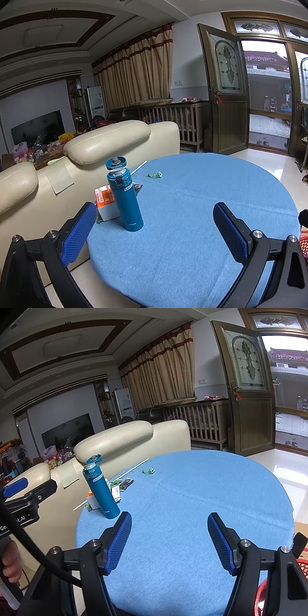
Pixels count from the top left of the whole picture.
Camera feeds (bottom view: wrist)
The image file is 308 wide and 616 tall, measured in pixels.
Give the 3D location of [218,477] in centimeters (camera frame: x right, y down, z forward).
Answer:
(27.3, 6.3, 57.2)

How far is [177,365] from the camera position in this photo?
265.6 centimetres

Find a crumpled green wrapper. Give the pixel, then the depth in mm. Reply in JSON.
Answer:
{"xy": [148, 470], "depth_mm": 775}

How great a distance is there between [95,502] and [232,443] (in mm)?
2037

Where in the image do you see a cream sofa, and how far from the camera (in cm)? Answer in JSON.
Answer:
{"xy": [109, 445], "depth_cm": 79.3}

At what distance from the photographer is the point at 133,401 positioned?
4.28m

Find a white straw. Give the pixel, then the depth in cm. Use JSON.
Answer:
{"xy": [133, 468], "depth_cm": 86.8}

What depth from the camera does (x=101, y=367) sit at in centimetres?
371.7

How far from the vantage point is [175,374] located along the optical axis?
9.252ft

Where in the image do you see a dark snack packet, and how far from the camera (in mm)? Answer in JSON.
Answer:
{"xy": [126, 483], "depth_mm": 708}

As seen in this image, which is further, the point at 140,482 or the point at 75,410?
the point at 75,410

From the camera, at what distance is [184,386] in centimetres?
286.6

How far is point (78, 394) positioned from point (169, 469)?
164.33 inches

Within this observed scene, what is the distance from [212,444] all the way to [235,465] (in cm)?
180.1

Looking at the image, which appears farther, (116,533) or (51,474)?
(51,474)

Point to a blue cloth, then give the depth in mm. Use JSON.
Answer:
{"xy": [201, 493], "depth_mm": 510}

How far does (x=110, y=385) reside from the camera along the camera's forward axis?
13.384 feet

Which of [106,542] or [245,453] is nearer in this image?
[106,542]

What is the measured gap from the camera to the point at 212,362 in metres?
2.12

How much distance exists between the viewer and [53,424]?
126.94 inches

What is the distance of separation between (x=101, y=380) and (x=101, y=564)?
4.89 meters

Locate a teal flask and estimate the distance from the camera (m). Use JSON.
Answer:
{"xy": [102, 493], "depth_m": 0.465}

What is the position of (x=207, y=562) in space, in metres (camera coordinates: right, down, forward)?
(0.120, 0.232, 0.264)
